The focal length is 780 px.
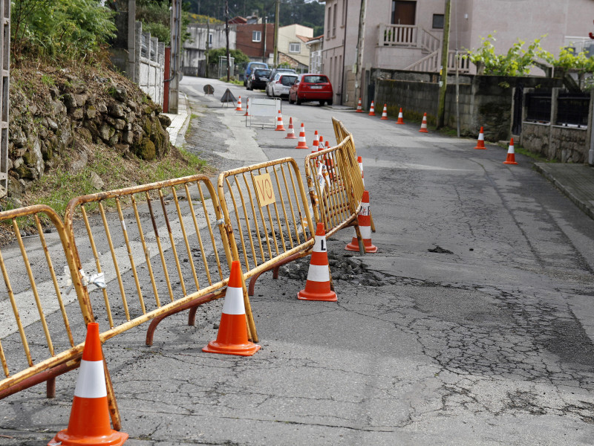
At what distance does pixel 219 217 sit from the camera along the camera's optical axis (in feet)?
18.7

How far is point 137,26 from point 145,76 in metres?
2.26

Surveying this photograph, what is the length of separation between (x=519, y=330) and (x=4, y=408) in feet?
12.4

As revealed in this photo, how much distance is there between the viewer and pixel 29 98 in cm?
1080

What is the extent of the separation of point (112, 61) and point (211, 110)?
1322 cm

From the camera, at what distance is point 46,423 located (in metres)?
4.00

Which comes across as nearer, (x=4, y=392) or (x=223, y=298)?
(x=4, y=392)

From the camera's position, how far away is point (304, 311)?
639 cm

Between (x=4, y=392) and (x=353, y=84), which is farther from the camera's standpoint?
(x=353, y=84)

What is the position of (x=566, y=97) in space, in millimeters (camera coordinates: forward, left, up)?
(19942, -6881, 3209)

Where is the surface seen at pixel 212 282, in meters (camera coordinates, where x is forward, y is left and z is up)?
(7.08, 0.76, -0.53)

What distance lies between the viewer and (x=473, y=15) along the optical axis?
133 ft

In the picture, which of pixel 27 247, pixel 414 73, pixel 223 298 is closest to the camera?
pixel 223 298

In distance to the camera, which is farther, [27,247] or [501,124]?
[501,124]

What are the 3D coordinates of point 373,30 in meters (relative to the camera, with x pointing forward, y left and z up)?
(44.43, -4.31, 10.92)

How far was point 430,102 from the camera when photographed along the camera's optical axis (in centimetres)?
3167

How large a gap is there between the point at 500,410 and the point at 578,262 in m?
4.91

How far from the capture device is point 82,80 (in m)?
13.1

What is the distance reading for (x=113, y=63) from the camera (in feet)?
62.3

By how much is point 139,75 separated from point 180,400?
16241mm

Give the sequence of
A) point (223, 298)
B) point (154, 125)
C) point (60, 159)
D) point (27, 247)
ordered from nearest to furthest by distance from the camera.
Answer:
1. point (223, 298)
2. point (27, 247)
3. point (60, 159)
4. point (154, 125)

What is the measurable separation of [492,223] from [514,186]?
436 cm

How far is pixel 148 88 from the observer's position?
72.8 feet
